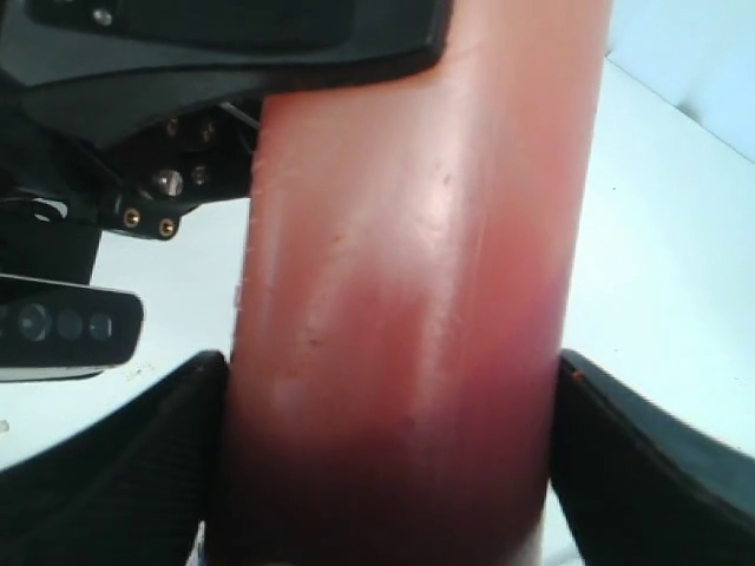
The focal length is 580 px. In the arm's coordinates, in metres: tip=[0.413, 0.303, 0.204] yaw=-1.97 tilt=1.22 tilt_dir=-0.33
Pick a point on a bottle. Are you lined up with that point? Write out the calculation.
Bottle: pixel (413, 232)
Going straight down, the gripper lands at: (384, 423)
Error right in the image ≈ 0.013 m
Error up in the image ≈ 0.003 m
Image right, in the arm's axes = (cos(yaw), sin(yaw)) = (cos(-1.97), sin(-1.97)) = (-0.389, -0.921)
Image up, in the arm's axes = (-sin(yaw), cos(yaw)) = (0.921, -0.389)
Move = error right × image right + error up × image up = 0.013 × (-0.389, -0.921) + 0.003 × (0.921, -0.389) = (-0.002, -0.013) m
New position = tip + move = (0.413, 0.303) + (-0.002, -0.013) = (0.411, 0.290) m
Length of the move = √((-0.002)² + (-0.013)²) = 0.013 m
Lined up (within 0.02 m)? 0.013 < 0.02, so yes
